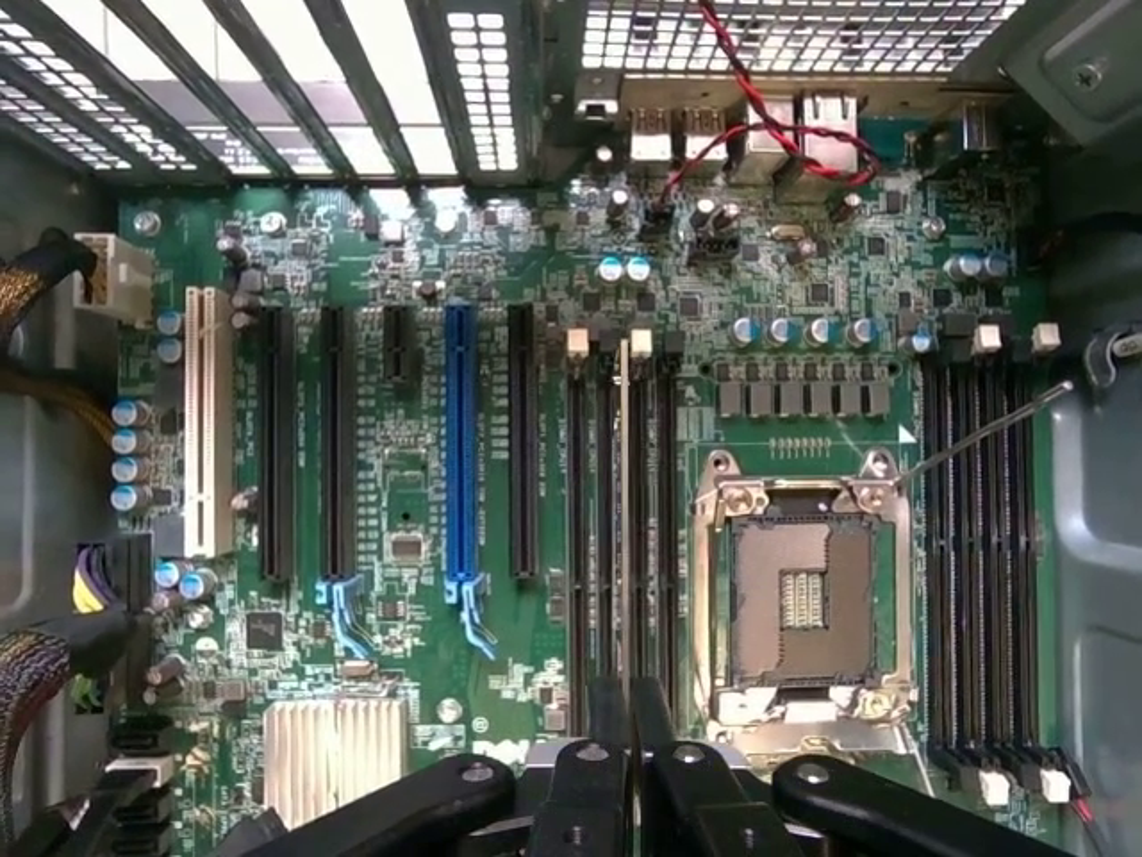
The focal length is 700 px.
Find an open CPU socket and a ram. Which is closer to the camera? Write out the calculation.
Open CPU socket: at (803, 599), depth ≈ 24.1 cm
Ram: at (627, 706), depth ≈ 13.3 cm
Compare the depths: 13.3 < 24.1
Closer: ram
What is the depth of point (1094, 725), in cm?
23.0
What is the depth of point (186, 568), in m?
0.230
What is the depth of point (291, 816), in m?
0.228
